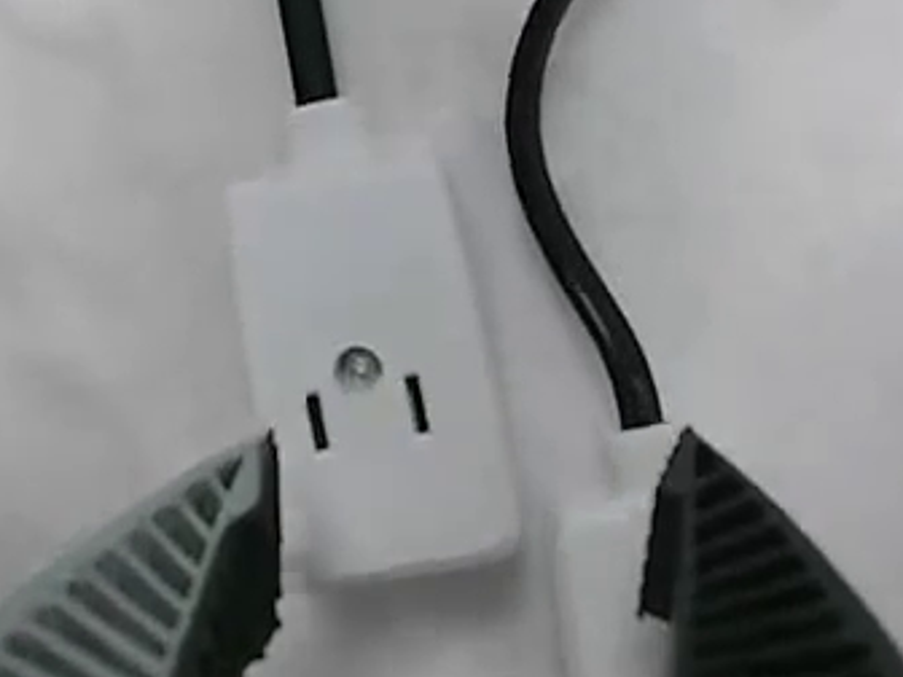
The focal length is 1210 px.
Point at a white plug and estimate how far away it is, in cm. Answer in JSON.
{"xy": [377, 396], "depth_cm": 14.6}
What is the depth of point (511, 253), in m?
0.161
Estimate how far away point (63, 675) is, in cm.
9.4
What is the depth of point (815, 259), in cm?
15.6
